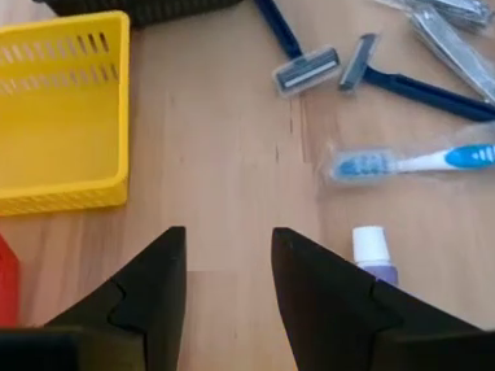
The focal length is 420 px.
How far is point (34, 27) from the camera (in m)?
0.251
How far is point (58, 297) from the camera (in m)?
0.238
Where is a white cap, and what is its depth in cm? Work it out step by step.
Pixel: (368, 235)
Edge pixels: (369, 226), (372, 262)
Size in pixels = √((372 − 369)² + (262 − 226)²) = 36 px
Physical size ≈ 1.9 cm
Depth = focal length × physical size ÷ size in pixels = 420 × 1.9 ÷ 36 = 22.2 cm
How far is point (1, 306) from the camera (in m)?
0.207
